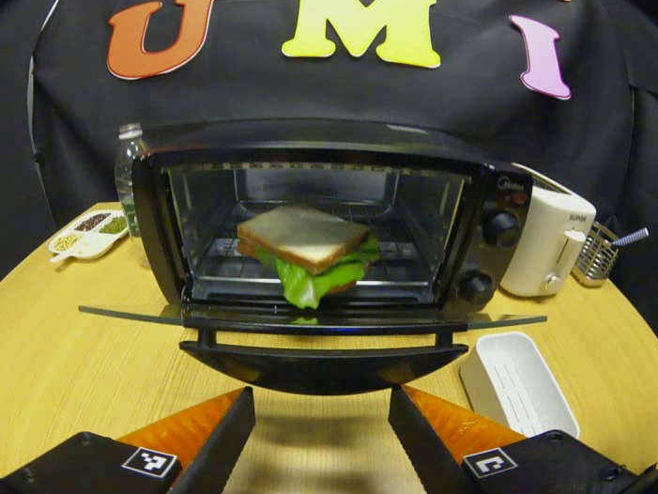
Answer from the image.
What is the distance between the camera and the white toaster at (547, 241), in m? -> 0.286 metres
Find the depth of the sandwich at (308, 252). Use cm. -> 25.2 centimetres
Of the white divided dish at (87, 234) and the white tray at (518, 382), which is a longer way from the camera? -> the white divided dish
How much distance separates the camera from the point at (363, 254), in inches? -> 10.9 inches
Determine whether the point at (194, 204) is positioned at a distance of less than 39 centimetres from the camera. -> yes
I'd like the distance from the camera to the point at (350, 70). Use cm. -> 51.6 centimetres
